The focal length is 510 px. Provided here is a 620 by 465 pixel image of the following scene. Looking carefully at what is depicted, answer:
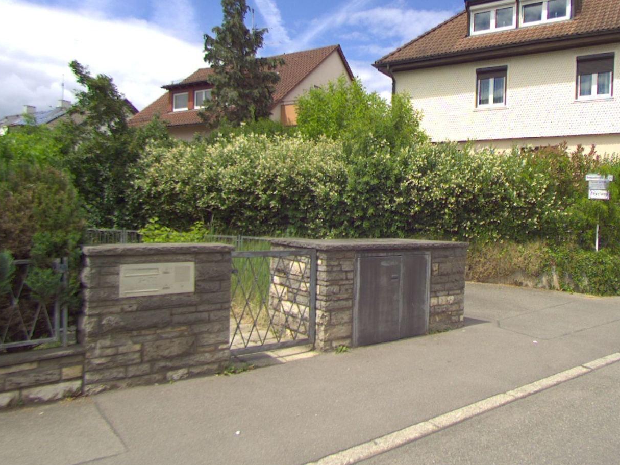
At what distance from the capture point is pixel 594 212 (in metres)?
9.37

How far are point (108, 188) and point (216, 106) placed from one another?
730cm

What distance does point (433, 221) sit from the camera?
35.9 ft

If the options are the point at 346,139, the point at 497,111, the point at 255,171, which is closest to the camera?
the point at 346,139

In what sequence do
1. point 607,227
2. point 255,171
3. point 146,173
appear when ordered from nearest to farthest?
point 607,227
point 255,171
point 146,173

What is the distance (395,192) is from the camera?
36.1 feet

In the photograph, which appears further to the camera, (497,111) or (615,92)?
(497,111)

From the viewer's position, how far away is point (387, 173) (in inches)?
431

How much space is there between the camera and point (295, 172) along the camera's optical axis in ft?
38.3

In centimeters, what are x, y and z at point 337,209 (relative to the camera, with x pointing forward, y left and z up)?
(1161, -64, 53)

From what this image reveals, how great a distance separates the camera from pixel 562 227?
31.8 ft

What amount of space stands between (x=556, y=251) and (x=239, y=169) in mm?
7297

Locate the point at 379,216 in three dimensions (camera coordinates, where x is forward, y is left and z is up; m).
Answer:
(11.23, -1.57, 0.34)

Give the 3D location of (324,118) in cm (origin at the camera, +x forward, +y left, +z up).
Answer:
(1574, -48, 344)

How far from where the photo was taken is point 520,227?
10.1 meters

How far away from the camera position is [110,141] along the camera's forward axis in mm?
13550

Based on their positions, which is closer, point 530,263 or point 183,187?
point 530,263

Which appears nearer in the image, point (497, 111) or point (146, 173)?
point (146, 173)

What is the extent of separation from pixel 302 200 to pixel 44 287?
26.7 feet

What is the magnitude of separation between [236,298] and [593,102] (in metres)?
13.9

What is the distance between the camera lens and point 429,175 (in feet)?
34.3

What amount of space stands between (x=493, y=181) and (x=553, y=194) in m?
1.21

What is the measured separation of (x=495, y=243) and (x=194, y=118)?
18.3m
